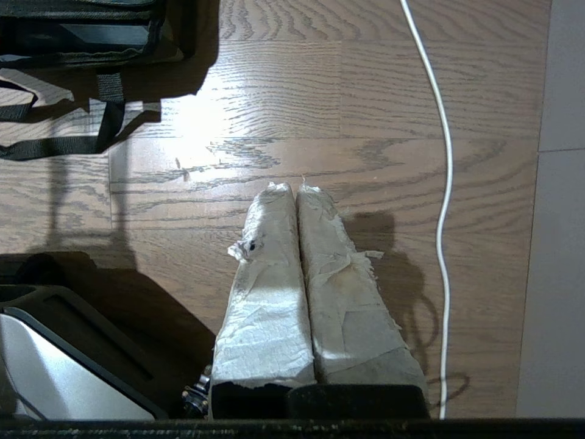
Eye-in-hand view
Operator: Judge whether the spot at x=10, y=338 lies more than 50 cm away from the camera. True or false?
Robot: false
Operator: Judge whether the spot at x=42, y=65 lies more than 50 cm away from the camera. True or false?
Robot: false
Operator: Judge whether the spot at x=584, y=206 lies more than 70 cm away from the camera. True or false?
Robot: false
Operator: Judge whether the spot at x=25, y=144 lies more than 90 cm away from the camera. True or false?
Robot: false
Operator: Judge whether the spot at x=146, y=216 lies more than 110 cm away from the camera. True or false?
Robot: false
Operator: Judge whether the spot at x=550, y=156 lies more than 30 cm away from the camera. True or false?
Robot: true
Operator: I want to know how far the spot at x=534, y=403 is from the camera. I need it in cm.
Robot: 58.7 cm
